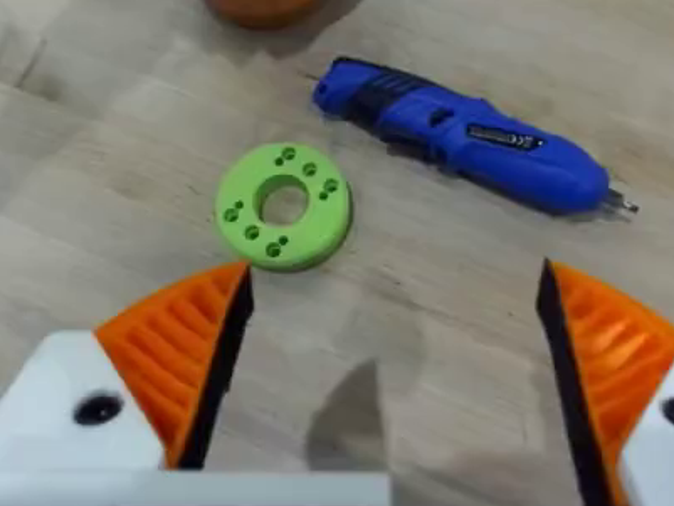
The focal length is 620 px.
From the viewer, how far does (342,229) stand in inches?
14.17

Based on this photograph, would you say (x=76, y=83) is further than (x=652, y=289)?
Yes

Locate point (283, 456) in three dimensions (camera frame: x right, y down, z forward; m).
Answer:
(-0.029, 0.112, 0.345)

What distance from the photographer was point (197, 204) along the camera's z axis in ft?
1.314

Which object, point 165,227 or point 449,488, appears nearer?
point 449,488

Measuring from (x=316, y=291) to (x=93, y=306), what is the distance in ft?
0.461

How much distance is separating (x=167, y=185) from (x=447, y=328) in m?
0.202

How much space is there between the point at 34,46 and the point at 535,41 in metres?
0.349

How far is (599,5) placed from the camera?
15.53 inches

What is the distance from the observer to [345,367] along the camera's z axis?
0.354 metres

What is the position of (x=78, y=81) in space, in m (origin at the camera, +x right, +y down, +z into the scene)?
(-0.178, -0.119, 0.434)

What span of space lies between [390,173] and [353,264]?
64mm

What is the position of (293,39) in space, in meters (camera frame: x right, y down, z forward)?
(-0.030, -0.147, 0.421)

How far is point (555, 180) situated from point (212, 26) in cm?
26.1

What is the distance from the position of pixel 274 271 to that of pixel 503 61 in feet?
0.659

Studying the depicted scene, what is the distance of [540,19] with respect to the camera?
1.305ft

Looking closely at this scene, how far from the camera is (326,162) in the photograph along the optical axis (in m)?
0.369

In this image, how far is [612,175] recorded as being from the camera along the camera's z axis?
1.191ft

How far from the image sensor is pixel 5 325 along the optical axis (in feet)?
1.288

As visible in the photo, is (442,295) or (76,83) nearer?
(442,295)

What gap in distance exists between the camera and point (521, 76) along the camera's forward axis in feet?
1.274
